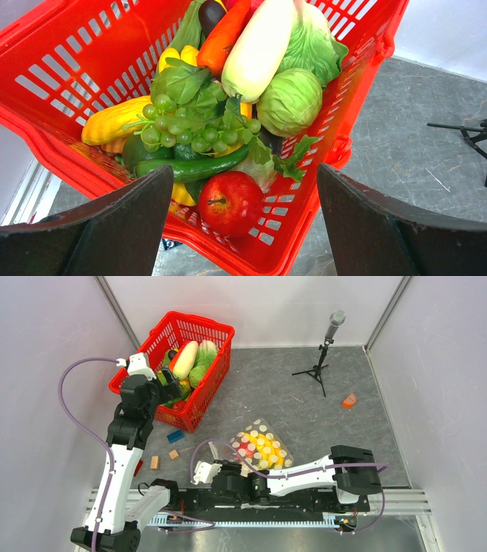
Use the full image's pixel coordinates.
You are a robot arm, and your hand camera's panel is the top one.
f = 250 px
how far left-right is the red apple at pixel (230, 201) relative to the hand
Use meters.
left 0.017 m
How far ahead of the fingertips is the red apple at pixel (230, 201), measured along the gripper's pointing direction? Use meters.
0.040 m
